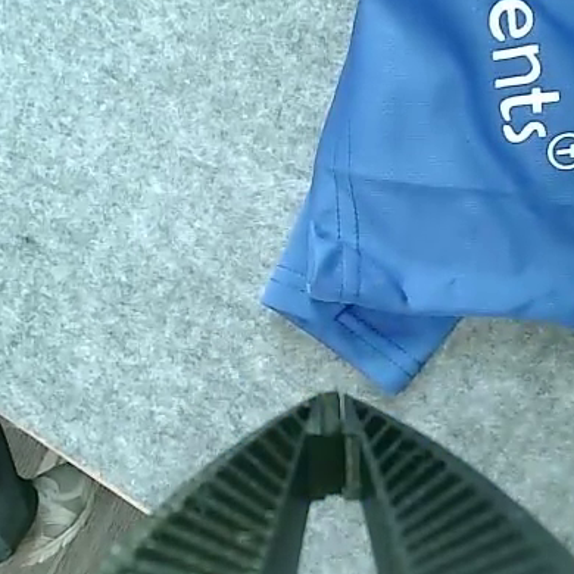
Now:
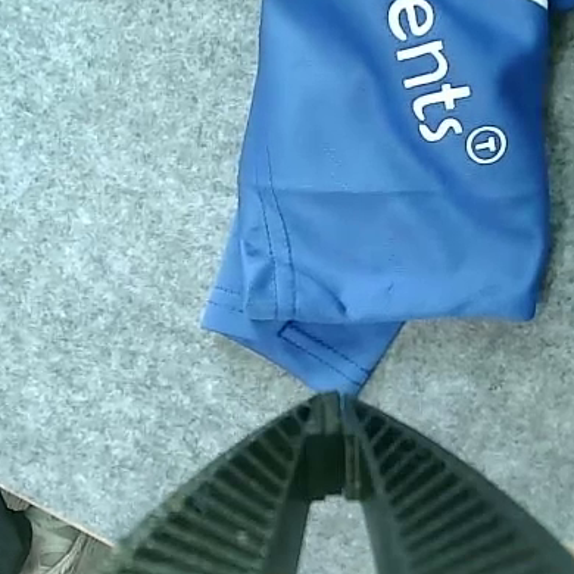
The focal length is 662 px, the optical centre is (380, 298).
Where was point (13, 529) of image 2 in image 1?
[21, 496]
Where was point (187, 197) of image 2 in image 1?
[259, 177]
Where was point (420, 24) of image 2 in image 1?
[519, 27]
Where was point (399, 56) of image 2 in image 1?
[495, 56]
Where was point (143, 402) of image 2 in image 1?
[192, 372]
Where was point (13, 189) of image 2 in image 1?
[90, 152]
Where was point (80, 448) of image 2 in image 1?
[124, 410]
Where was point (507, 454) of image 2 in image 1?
[548, 459]
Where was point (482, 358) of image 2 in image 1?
[533, 362]
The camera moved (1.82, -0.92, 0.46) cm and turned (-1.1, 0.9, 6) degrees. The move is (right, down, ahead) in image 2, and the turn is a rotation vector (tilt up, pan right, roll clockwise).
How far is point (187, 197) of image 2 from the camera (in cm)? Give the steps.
Match in image 1: (259, 177)
Lens distortion: small
With the camera's turn undone = (259, 177) rotated by (1.1, -0.9, -6) degrees = (235, 177)
Shift in x = 235 - 187 = 48 px
Pixels from centre = 235 - 380 = -145 px
Depth = (focal length * move right - pixels from centre * move ahead) / shift = (662 * 1.82 - (-145) * 0.46) / 48 = (1204.84 - (-66.7)) / 48 = 1271.54 / 48 = 26.5 cm
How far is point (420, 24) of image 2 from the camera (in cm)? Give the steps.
Match in image 1: (519, 27)
Lens distortion: small
With the camera's turn undone = (519, 27) rotated by (1.1, -0.9, -6) degrees = (479, 0)
Shift in x = 479 - 420 = 59 px
Pixels from centre = 479 - 380 = 99 px
Depth = (focal length * move right - pixels from centre * move ahead) / shift = (662 * 1.82 - 99 * 0.46) / 59 = (1204.84 - 45.54) / 59 = 1159.3 / 59 = 19.6 cm
